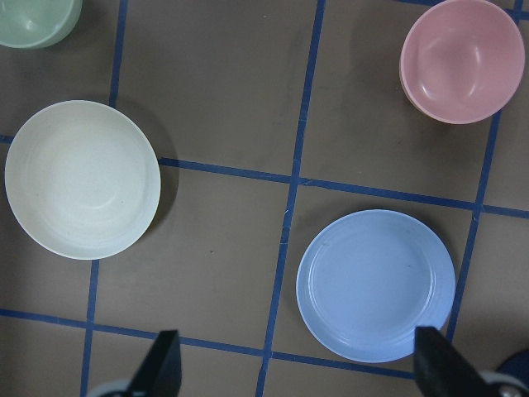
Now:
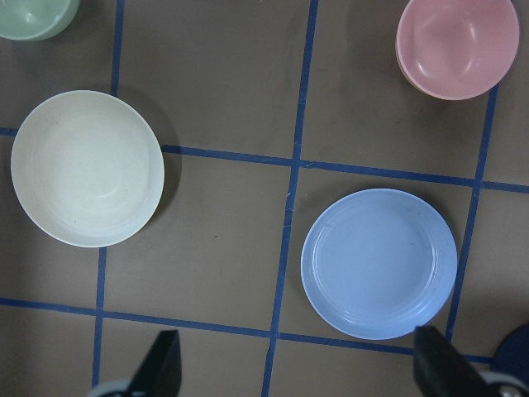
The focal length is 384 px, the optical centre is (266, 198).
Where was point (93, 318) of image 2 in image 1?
[83, 330]
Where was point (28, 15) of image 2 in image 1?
[28, 22]
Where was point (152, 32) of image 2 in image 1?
[153, 44]
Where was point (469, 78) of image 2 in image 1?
[473, 101]
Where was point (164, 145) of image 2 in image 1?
[161, 158]
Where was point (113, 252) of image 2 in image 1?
[106, 265]
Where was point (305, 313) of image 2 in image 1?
[299, 333]
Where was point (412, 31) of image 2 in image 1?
[417, 53]
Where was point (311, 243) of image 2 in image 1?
[307, 262]
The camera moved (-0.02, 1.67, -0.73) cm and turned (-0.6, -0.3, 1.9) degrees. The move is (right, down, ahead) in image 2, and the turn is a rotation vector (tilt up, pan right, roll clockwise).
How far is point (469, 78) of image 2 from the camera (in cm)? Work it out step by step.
In image 1: (473, 101)
Lens distortion: small
Without the rotation = (473, 101) rotated by (0.6, 0.3, -1.9) degrees = (473, 90)
Disparity in y = 90 − 78 = 12 px
Pixels from centre = 90 − 198 = -108 px
Depth = (focal length × move down − pixels from centre × move ahead) ÷ disparity = (384 × 1.67 − (-108) × (-0.73)) ÷ 12 = (641.28 − 78.84) ÷ 12 = 562.44 ÷ 12 = 46.9 cm
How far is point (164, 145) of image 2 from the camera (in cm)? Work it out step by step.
In image 1: (161, 158)
Lens distortion: small
Without the rotation = (161, 158) rotated by (0.6, 0.3, -1.9) degrees = (162, 157)
Disparity in y = 157 − 145 = 12 px
Pixels from centre = 157 − 198 = -41 px
Depth = (focal length × move down − pixels from centre × move ahead) ÷ disparity = (384 × 1.67 − (-41) × (-0.73)) ÷ 12 = (641.28 − 29.93) ÷ 12 = 611.35 ÷ 12 = 50.9 cm
